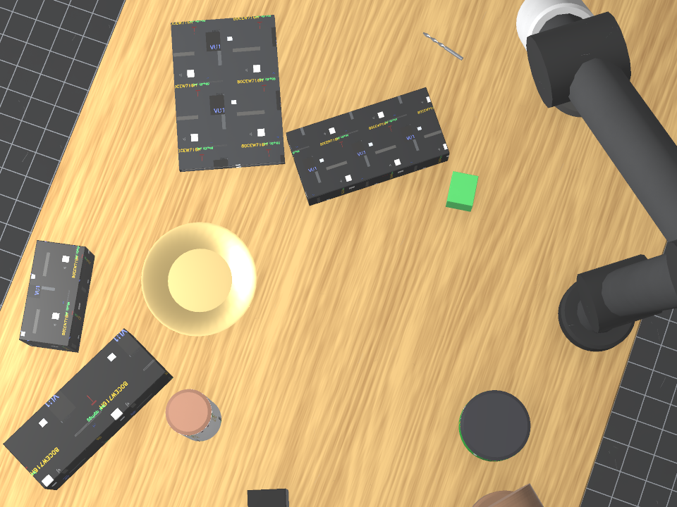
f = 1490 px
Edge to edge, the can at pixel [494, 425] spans 9 centimeters.
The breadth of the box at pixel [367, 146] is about 9 centimeters.
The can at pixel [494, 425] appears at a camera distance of 179 centimeters.
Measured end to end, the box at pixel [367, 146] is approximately 19 centimeters.
